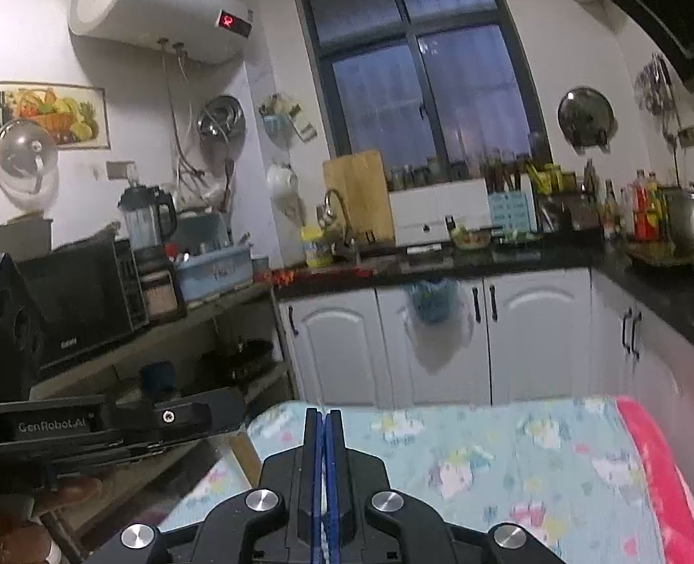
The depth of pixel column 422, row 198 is 1.91 m.
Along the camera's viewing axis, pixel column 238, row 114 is 1.72 m out.
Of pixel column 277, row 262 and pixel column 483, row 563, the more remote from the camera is pixel column 277, row 262.
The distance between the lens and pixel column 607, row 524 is 0.34 m.
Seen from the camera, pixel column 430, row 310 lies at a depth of 1.36 m.
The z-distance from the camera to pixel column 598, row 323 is 1.15 m.
